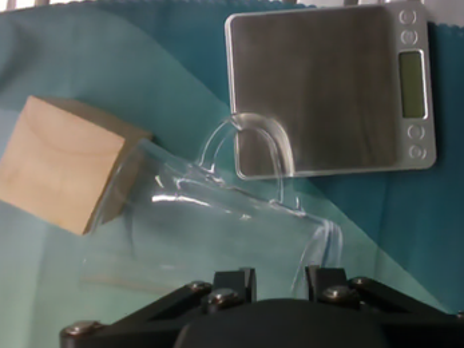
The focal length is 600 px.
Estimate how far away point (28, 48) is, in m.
0.392
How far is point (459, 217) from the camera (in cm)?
38.8
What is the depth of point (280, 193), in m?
0.390
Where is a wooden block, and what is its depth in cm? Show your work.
Position in the image: (71, 142)
Endpoints: (11, 137), (108, 181)
Size in pixels = sqrt((108 - 11)**2 + (181 - 137)**2) = 107 px
True size ~ 6.0 cm
Depth = focal length * true size / size in pixels = 600 * 6.0 / 107 = 33.6 cm
